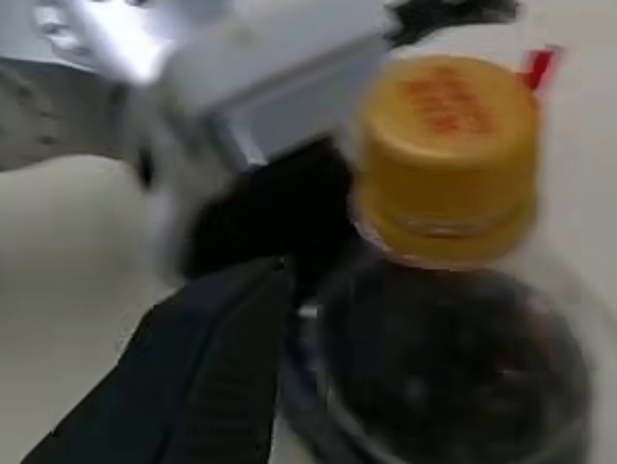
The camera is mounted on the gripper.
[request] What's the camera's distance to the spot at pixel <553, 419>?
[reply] 14.4cm.
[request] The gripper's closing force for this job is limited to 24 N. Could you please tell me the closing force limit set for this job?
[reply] The closing force limit is 24 N.
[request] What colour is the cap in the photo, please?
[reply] Yellow-orange
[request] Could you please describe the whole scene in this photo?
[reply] A clear bottle with dark contents and a yellow-orange cap with red markings is close to the camera, next to black gripper parts. Blurry silver and white equipment, which looks like part of a robot, is behind it. The surface around them is pale, and a small red item is partly visible behind the cap.
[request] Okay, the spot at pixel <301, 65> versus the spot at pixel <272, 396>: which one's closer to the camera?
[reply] The spot at pixel <272, 396>.
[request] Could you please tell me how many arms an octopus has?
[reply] Eight arms
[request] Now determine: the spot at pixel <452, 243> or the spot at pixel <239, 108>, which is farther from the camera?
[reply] The spot at pixel <239, 108>.
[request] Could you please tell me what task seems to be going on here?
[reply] Gripping or handling a bottle
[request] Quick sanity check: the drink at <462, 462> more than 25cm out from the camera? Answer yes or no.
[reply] No.
